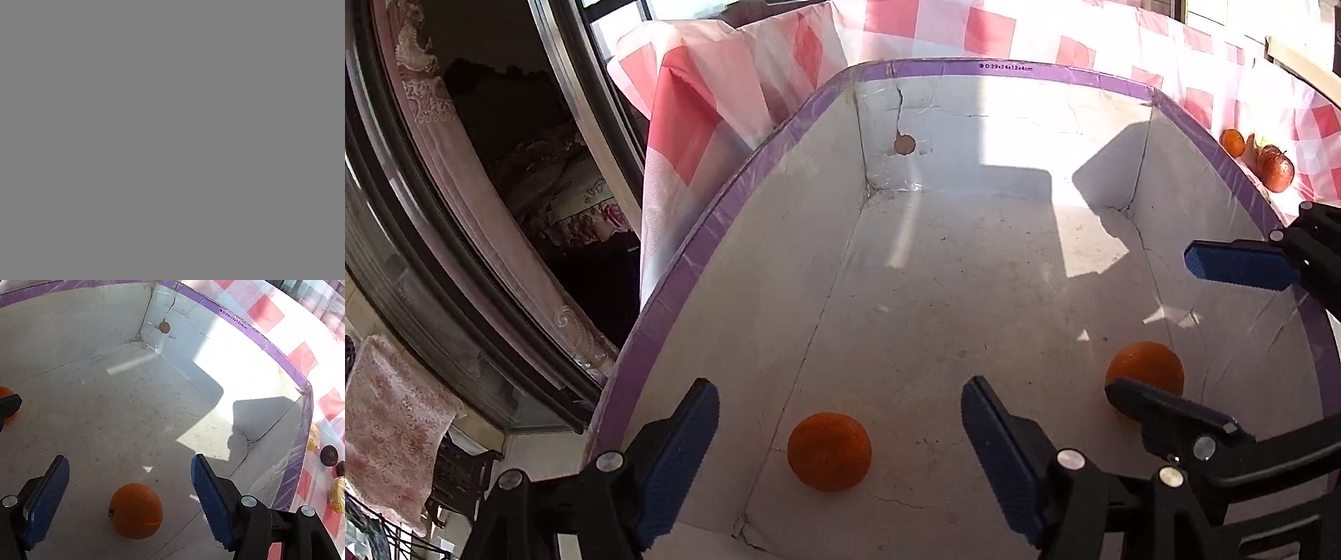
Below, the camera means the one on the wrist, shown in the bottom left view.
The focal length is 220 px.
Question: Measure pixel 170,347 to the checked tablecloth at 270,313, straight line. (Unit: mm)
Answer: 217mm

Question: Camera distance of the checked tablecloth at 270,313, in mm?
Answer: 341mm

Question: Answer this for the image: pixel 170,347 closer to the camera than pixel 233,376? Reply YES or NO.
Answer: NO

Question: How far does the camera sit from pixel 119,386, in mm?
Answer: 262mm

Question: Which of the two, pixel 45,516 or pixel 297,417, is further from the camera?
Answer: pixel 297,417

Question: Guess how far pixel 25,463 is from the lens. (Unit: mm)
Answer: 165mm

